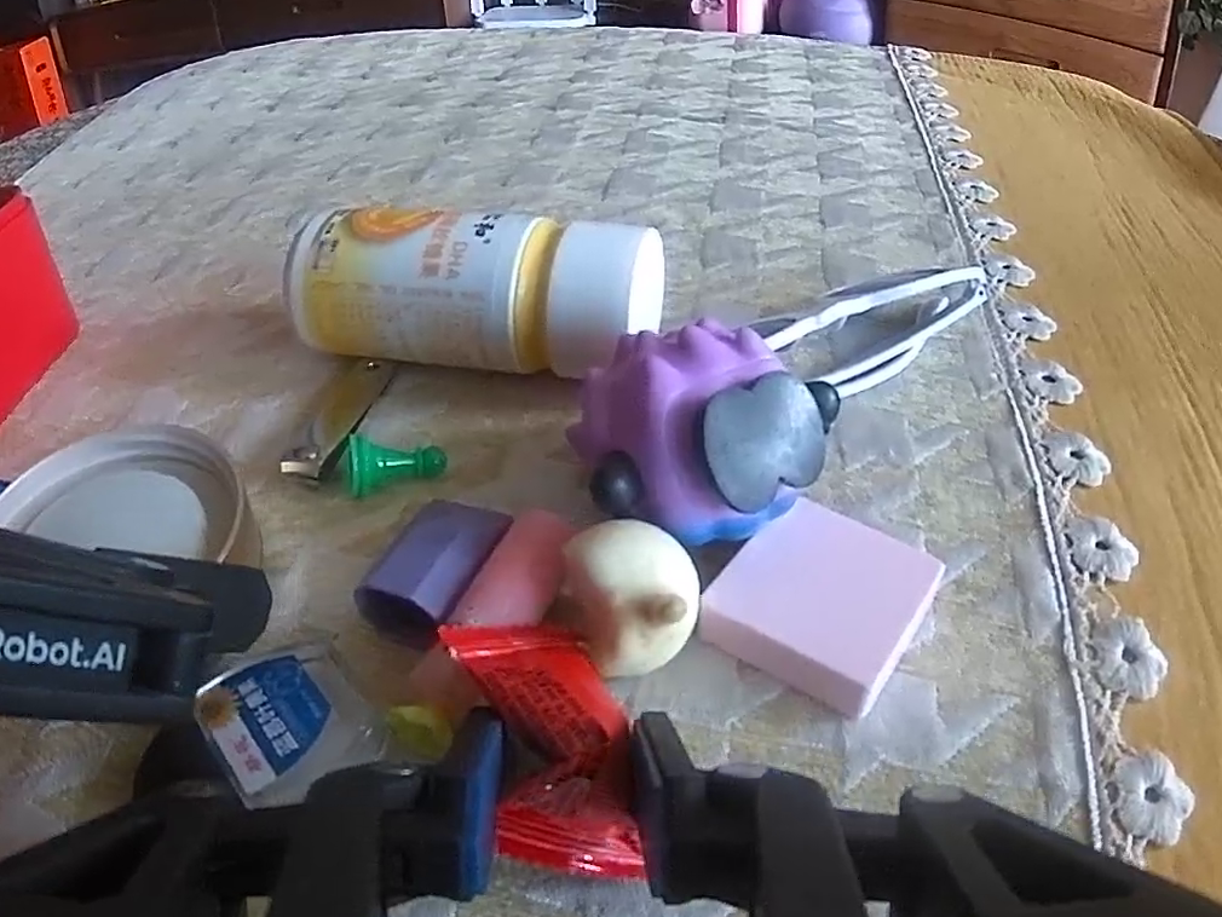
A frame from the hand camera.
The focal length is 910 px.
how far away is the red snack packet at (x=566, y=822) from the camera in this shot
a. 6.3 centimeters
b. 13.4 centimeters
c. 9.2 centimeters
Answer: b.
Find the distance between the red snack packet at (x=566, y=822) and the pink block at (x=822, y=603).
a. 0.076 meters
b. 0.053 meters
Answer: a.
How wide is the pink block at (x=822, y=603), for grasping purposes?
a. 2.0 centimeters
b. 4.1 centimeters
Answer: b.
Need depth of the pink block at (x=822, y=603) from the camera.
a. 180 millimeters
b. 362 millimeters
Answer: a.
